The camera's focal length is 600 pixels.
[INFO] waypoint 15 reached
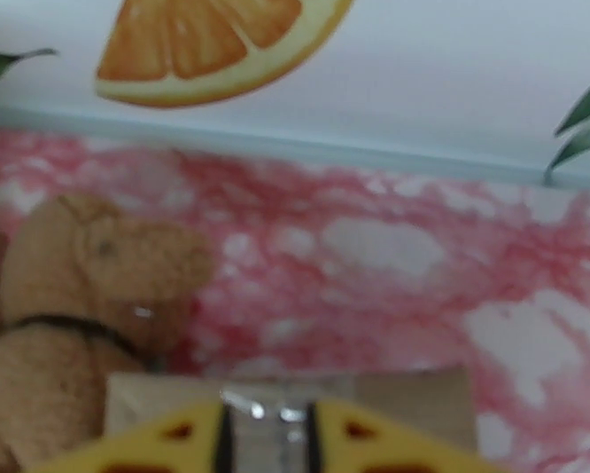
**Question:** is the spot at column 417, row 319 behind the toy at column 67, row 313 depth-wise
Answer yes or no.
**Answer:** yes

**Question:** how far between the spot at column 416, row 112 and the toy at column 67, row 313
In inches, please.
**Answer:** around 10.8 inches

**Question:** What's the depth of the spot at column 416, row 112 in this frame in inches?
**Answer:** around 16.3 inches

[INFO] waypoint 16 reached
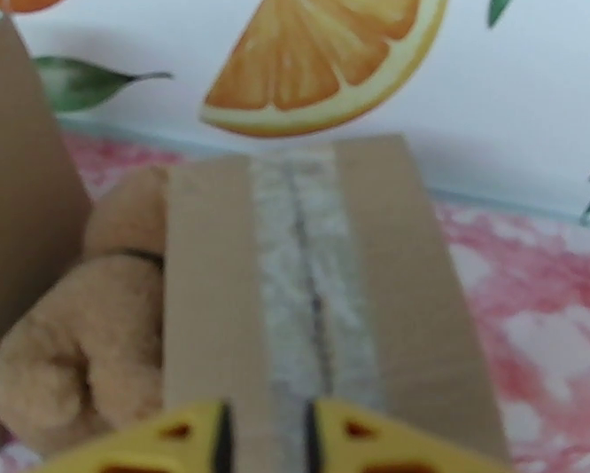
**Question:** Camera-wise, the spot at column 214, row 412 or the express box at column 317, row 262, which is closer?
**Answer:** the spot at column 214, row 412

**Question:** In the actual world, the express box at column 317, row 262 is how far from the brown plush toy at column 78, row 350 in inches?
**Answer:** around 5.8 inches

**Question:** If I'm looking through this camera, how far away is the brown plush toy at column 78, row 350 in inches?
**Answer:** around 12.4 inches

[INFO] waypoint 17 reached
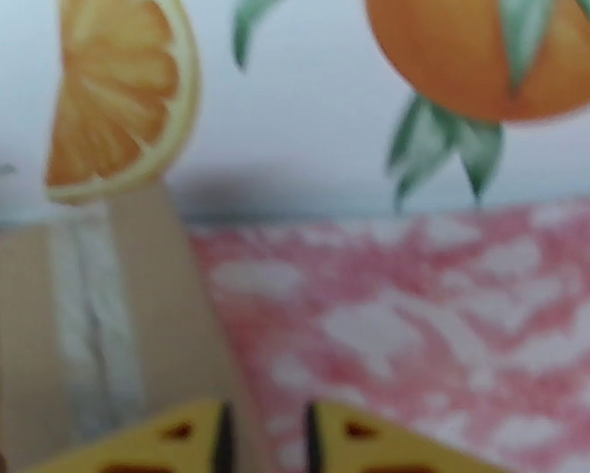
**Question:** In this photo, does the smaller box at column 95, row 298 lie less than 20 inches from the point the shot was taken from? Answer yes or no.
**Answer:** yes

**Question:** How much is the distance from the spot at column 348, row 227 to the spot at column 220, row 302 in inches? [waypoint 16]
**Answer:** around 2.9 inches

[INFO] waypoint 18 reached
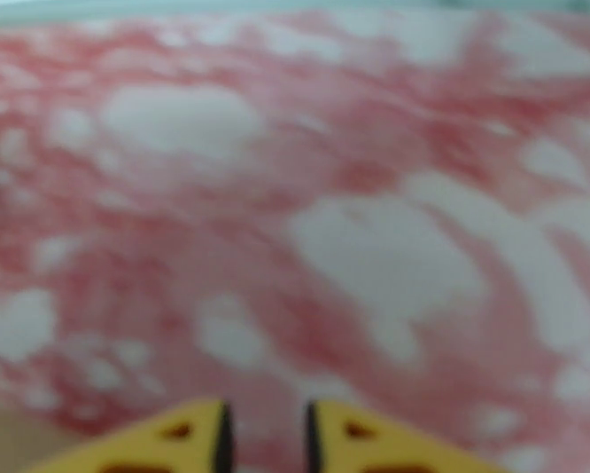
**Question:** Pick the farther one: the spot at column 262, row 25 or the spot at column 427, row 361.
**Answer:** the spot at column 262, row 25

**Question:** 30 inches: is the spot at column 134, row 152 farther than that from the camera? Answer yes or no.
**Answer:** no

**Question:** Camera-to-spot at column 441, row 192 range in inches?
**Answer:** around 9.8 inches

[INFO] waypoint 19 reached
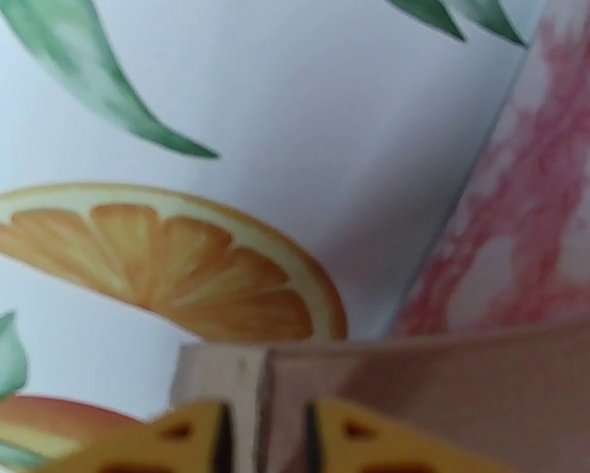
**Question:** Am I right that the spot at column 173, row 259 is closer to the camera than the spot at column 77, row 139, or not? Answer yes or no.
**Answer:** no

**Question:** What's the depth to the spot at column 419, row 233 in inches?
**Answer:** around 17.6 inches

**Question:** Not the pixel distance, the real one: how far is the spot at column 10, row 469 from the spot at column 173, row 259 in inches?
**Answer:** around 19.5 inches

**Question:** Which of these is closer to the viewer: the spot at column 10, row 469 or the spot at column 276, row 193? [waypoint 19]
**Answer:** the spot at column 276, row 193

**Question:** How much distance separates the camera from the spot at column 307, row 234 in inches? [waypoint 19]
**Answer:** around 16.9 inches

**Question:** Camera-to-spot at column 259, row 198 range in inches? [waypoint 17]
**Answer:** around 23.1 inches

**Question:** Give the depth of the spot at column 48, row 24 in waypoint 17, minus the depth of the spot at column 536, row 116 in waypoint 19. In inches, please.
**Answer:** 5.6 inches

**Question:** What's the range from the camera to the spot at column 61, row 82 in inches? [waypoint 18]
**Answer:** around 11.8 inches

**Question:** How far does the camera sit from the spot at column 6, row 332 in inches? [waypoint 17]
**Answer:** around 13.2 inches

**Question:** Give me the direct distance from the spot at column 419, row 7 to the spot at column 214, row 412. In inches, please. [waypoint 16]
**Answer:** around 15.0 inches

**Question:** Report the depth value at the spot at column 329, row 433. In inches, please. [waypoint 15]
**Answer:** around 3.2 inches

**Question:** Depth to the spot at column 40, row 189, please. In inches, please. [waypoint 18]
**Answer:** around 11.3 inches

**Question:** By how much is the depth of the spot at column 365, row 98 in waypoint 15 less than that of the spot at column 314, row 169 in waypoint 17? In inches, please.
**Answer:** 5.5 inches

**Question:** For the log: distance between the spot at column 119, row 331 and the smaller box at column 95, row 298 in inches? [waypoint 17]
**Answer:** around 1.2 inches

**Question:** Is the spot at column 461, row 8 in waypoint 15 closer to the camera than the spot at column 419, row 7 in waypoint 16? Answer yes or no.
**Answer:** yes

